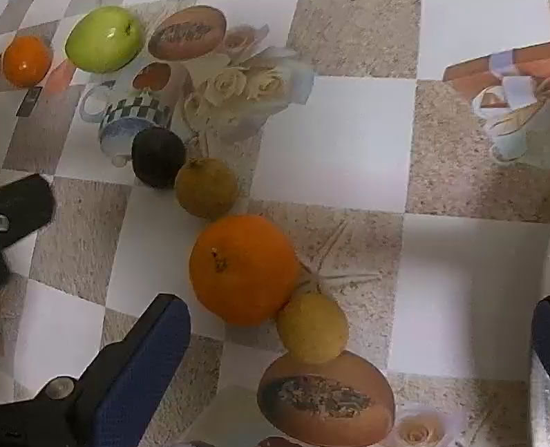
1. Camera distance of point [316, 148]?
0.182 meters
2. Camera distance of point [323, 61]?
0.192 meters
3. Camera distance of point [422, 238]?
0.158 meters
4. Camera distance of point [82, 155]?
0.230 meters
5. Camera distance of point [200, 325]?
0.179 meters
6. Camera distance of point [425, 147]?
0.165 meters
